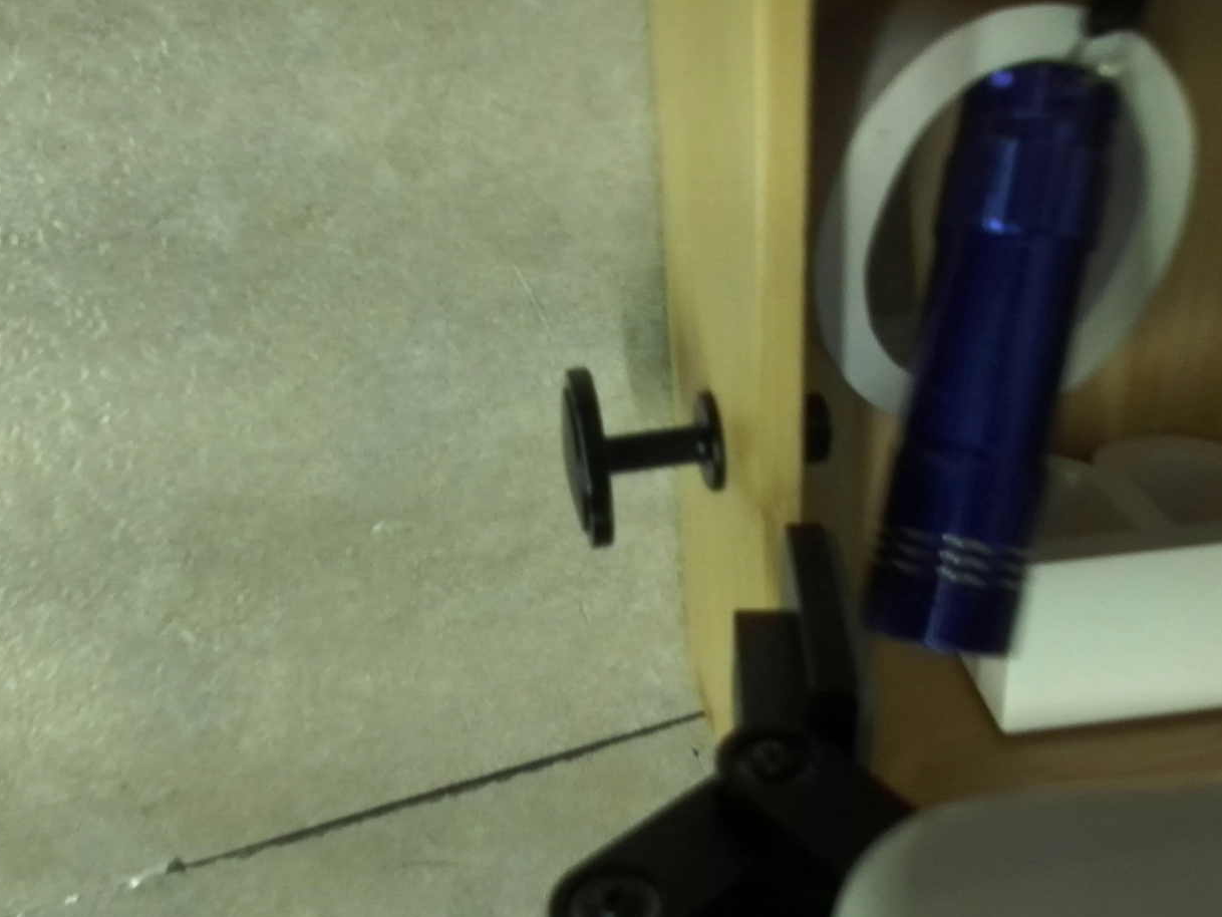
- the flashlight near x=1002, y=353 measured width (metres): 0.021
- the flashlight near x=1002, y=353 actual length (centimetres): 8.6
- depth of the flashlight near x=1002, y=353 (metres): 0.156
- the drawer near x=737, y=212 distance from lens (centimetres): 14.2
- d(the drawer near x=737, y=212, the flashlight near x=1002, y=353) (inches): 1.8
